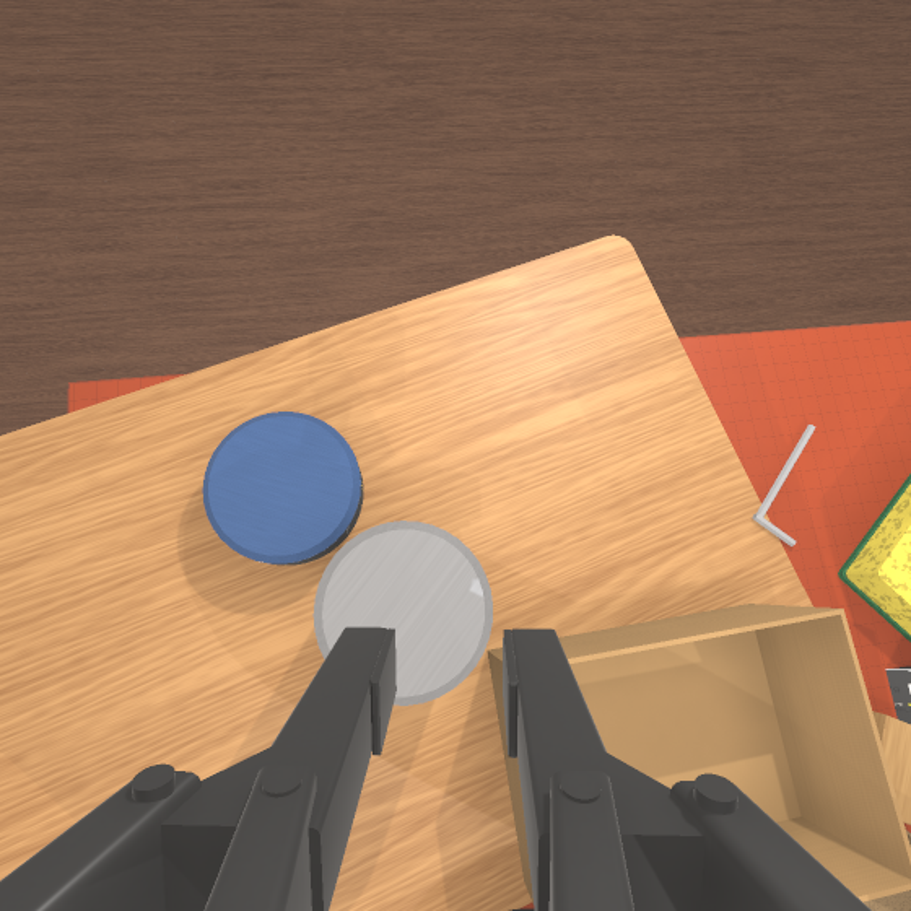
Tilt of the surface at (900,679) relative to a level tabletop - 45 deg
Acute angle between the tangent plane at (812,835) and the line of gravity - 0 deg
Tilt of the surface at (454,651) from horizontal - 0 deg
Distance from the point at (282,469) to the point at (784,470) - 0.315 meters
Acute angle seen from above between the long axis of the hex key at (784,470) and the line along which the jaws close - 54 deg
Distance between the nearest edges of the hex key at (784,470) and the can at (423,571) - 0.191 meters
